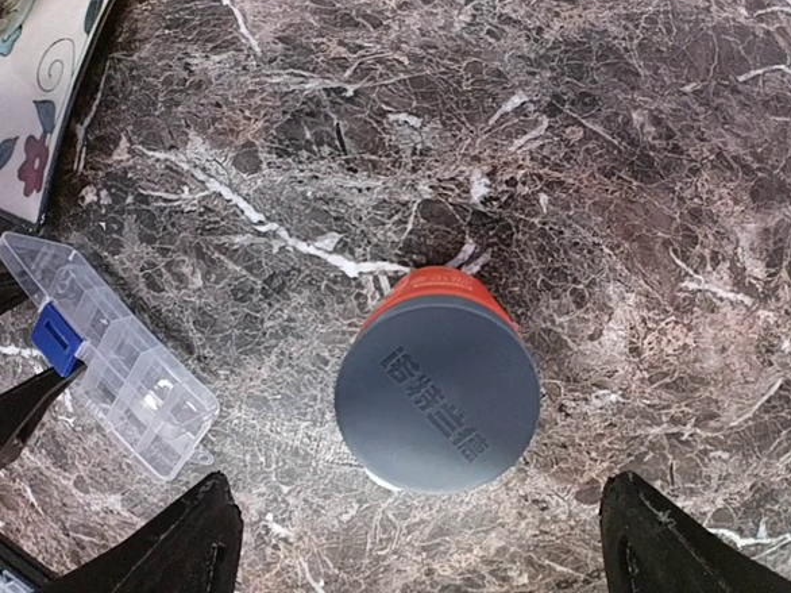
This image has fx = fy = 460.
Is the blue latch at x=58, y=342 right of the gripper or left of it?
left
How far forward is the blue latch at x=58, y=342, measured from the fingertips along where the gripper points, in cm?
5.5
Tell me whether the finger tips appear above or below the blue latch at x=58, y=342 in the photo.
below
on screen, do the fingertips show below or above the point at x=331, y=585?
above
